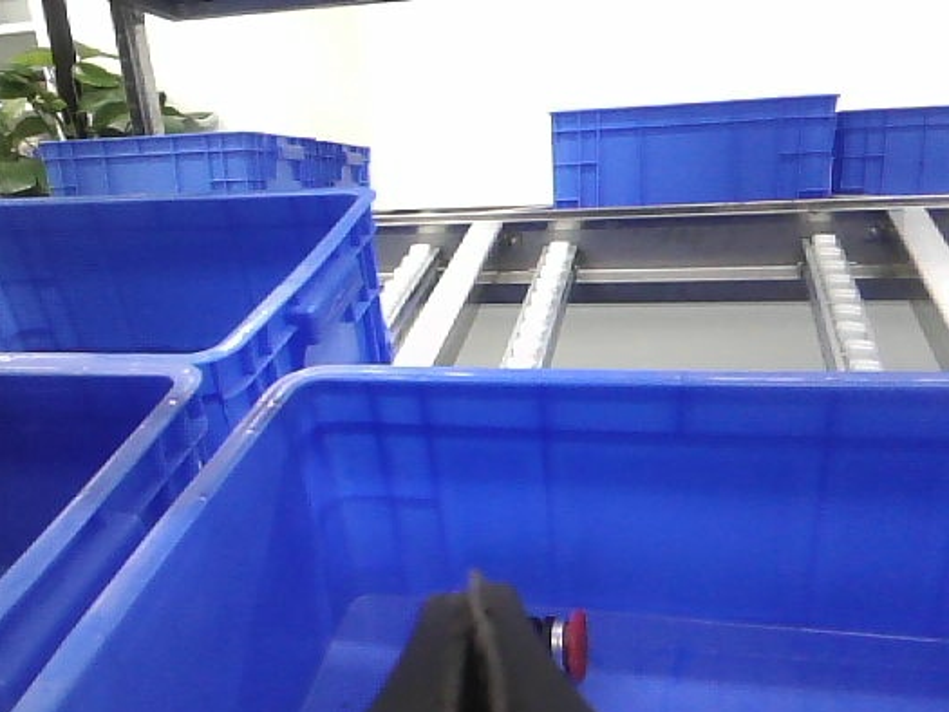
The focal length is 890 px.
Report the depth value at the blue crate at pixel (794, 555). Report lengths in cm. Just the number. 48
Should the end effector go left or right so it's aligned with the blue crate at pixel (794, 555)? right
